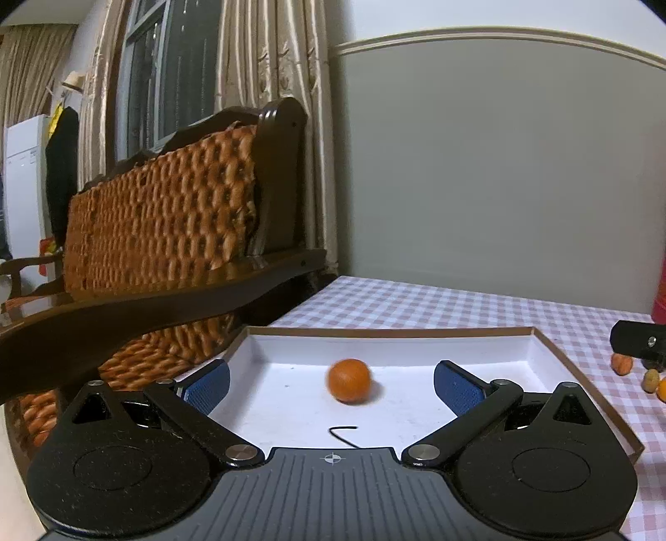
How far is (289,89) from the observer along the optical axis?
0.607m

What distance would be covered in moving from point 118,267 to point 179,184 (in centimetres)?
40.8

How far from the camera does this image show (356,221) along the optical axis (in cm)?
69.2

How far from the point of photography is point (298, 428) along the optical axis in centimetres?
24.2

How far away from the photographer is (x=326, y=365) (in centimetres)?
33.2

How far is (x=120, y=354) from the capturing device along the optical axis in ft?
2.067

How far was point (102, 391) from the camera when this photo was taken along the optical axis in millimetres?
74

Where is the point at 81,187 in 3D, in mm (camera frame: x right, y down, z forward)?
(-1497, -589, 1333)

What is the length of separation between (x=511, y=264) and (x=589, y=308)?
0.187m

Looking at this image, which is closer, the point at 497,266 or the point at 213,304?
the point at 213,304

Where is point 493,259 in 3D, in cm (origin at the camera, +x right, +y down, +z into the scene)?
(32.0, -5.4, 55.8)

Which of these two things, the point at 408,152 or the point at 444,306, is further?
the point at 408,152

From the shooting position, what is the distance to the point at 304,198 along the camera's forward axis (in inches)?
26.07

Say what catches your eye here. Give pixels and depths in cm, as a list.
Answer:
- white box [541,354]: 27.5 cm
- blurred orange fruit [349,381]: 25.8 cm

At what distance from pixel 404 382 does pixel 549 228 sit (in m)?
0.440

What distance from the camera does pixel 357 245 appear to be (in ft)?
2.317

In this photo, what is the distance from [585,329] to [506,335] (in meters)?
0.215

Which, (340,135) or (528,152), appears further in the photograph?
(340,135)
